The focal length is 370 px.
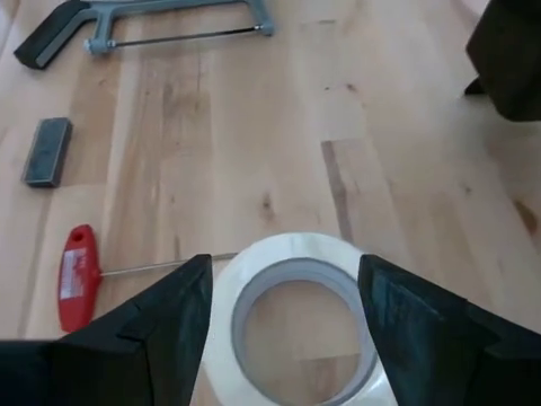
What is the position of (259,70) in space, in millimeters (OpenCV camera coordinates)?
(-11, -128, 350)

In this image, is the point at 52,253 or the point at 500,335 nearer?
the point at 500,335

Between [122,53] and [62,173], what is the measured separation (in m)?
0.15

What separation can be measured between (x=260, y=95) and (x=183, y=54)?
0.10 meters

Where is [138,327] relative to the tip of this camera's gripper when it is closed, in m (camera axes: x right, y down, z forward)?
(-0.027, 0.002, -0.049)

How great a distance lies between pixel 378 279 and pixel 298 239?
0.440 ft

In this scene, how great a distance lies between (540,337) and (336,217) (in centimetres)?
21.2

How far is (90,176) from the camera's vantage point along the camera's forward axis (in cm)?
29.4

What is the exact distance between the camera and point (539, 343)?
0.06m

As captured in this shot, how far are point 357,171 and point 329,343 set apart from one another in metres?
0.13

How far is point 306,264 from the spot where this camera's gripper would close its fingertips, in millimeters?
118

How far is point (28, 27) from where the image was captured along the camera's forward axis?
391 millimetres

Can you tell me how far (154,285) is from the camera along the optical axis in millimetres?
78

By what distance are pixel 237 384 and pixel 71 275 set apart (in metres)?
0.14

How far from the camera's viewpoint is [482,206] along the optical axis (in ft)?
0.91

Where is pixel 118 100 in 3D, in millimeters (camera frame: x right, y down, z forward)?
(-143, -96, 335)

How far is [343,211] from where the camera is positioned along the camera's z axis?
0.28 metres

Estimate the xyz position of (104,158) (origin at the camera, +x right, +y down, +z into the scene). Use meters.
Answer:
(-0.142, -0.038, 0.302)

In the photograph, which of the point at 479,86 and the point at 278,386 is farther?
the point at 479,86

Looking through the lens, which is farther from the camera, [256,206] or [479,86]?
[479,86]

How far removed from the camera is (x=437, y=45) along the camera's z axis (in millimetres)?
362

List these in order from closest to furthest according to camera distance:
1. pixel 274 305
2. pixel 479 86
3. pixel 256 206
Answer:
pixel 274 305, pixel 256 206, pixel 479 86

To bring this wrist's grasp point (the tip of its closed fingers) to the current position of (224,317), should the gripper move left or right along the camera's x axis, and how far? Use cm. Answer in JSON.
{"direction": "left", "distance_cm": 3.1}

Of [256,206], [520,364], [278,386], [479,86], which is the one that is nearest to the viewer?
[520,364]

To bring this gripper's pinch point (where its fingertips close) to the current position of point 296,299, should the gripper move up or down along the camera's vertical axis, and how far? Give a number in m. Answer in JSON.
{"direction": "down", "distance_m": 0.046}

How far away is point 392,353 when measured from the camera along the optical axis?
0.09 m

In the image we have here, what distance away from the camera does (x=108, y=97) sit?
13.27 inches
